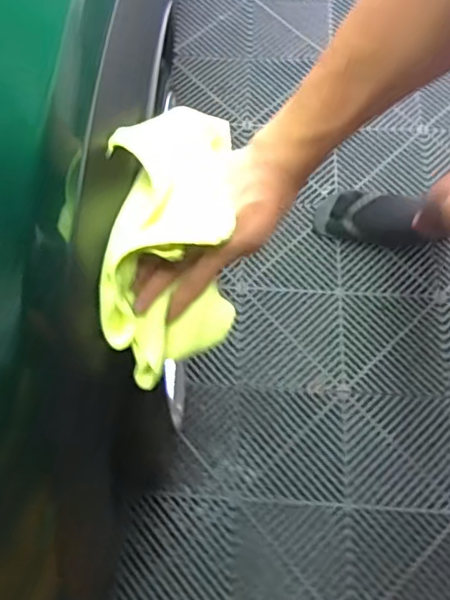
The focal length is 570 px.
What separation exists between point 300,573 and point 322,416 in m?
0.270

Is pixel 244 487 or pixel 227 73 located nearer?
pixel 244 487

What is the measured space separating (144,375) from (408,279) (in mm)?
843

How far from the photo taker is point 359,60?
380 mm

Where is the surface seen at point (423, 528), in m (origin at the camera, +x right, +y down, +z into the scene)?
(0.350, 0.402, 1.063)

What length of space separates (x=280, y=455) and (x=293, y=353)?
19.7 cm

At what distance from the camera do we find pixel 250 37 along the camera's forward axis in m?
1.408

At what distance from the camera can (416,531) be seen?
1.063 metres

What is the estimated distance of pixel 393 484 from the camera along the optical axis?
107.9cm

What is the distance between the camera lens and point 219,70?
137.2 centimetres

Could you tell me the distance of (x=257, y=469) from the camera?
42.71 inches

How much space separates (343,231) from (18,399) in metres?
0.768

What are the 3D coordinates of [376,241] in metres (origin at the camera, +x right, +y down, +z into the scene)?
(0.313, -0.123, 1.190)

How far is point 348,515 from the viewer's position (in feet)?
3.485

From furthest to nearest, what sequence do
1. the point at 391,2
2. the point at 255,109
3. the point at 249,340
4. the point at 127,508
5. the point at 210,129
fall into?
the point at 255,109 > the point at 249,340 > the point at 127,508 > the point at 210,129 > the point at 391,2

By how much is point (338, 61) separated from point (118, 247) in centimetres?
20.9

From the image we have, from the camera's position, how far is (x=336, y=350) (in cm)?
115.6

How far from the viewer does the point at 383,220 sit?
1182 millimetres

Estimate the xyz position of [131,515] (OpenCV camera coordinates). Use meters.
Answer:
(-0.168, 0.384, 1.048)

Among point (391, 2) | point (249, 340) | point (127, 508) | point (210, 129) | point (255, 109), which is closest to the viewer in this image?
point (391, 2)

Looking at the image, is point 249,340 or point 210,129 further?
point 249,340

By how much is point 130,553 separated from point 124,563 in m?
0.018

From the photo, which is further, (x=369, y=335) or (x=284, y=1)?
(x=284, y=1)
